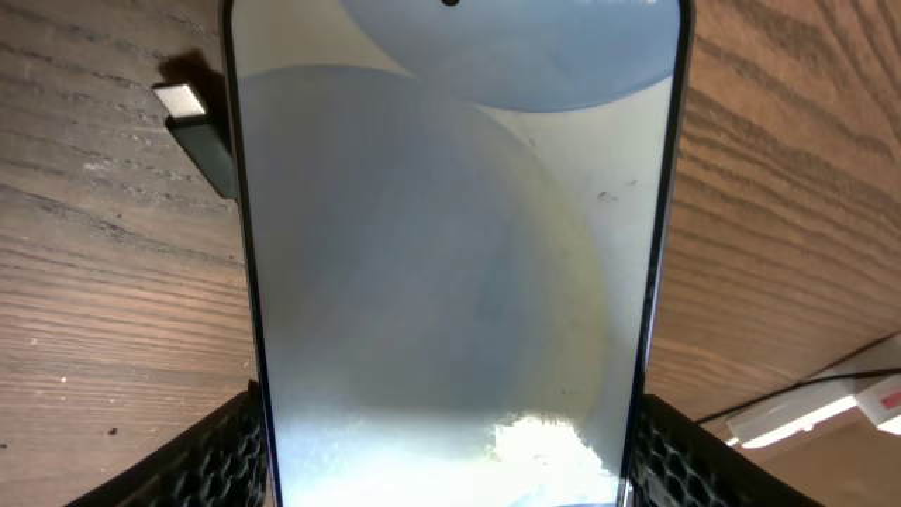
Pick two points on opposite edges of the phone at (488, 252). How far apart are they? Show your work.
Real size ≈ 7.1 cm
Endpoints: (245, 252), (662, 252)
Apparent size = 662 - 245 = 417 px
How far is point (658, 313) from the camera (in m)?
0.215
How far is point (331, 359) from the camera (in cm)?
8.2
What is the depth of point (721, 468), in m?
0.063
